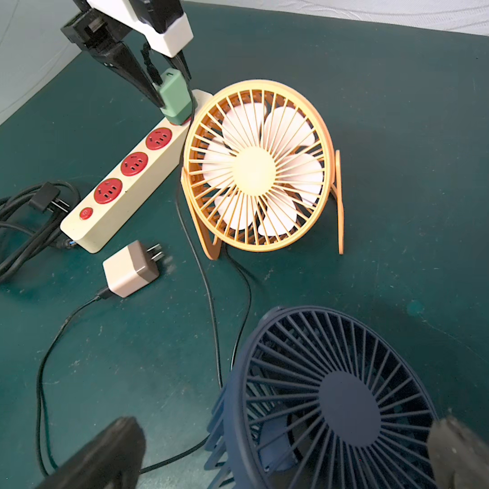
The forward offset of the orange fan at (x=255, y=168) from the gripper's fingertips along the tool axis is 0.214m.
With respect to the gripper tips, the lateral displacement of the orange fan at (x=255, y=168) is 0.022m to the left.
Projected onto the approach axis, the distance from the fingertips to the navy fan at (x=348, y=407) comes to 0.053m.
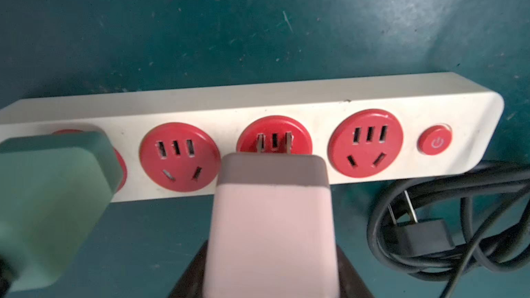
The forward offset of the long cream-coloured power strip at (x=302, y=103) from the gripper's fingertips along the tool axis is 0.034m.
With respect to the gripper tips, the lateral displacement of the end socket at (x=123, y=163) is 0.070m to the left.
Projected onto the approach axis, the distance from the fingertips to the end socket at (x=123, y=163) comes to 0.027m.
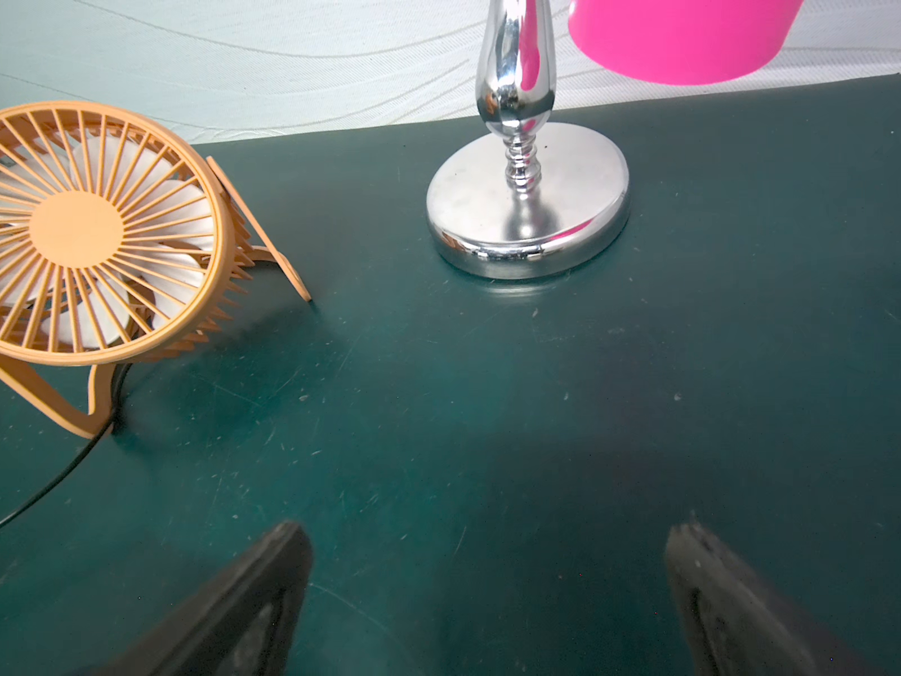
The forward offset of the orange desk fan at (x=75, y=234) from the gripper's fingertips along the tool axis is 0.132m.
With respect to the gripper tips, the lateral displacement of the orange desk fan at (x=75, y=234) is 0.211m to the left.
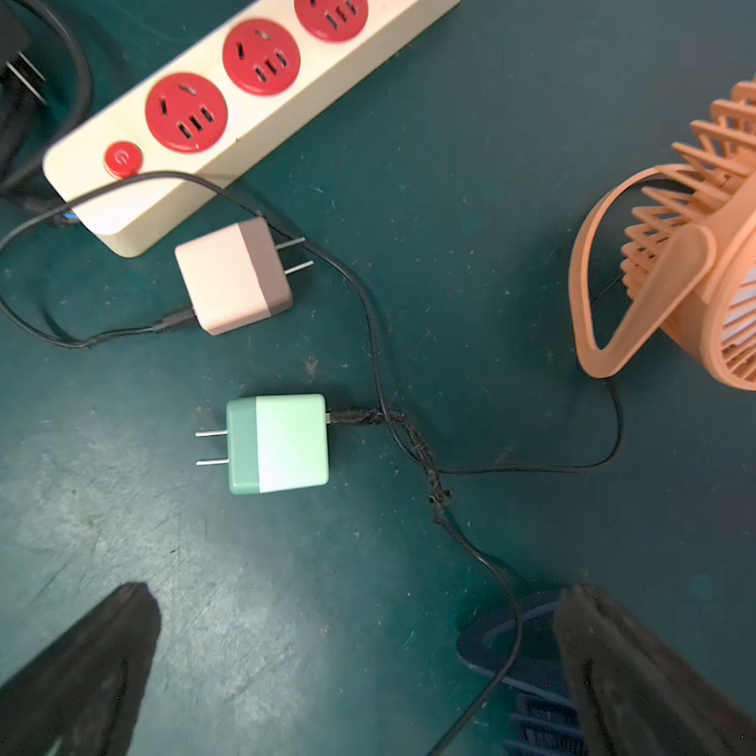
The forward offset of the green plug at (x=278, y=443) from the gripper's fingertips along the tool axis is 0.099m.
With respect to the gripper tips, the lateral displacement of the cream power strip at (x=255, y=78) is 0.047m to the left.
